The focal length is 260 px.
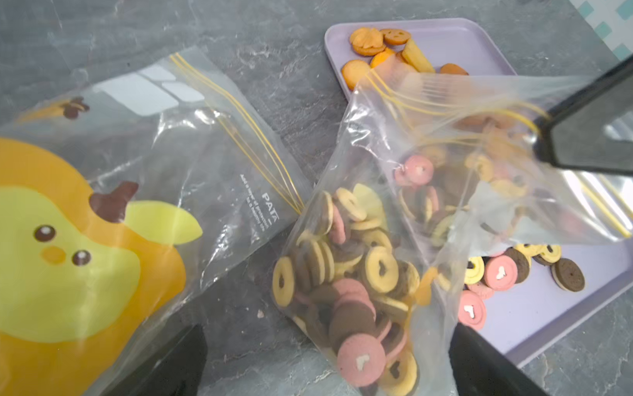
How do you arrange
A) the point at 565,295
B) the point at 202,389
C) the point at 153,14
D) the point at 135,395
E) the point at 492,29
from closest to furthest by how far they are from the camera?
the point at 135,395, the point at 202,389, the point at 565,295, the point at 153,14, the point at 492,29

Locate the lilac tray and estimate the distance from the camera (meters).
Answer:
[544, 315], 0.222 meters

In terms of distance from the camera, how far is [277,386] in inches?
7.21

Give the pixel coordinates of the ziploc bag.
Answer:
[372, 219]

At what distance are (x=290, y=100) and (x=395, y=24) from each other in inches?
6.86

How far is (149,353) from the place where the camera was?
18.0 centimetres

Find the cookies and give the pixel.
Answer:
(352,290)

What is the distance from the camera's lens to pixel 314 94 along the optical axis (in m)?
0.26

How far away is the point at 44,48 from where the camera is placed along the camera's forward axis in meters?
0.25

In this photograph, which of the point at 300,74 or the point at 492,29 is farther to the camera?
the point at 492,29

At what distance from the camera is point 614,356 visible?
8.56 inches

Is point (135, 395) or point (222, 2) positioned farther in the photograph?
point (222, 2)

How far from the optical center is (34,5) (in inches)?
10.30

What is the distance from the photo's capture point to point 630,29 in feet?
1.32

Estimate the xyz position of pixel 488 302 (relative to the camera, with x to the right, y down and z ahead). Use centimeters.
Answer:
(14.8, 8.3, 21.8)

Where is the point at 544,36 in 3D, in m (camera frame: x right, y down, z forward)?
(0.335, -0.222, 0.365)

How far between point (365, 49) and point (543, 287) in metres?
0.28

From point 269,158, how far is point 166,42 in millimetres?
158

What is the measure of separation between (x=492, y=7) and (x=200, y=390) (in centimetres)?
54.3

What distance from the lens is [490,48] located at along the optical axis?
0.34 metres
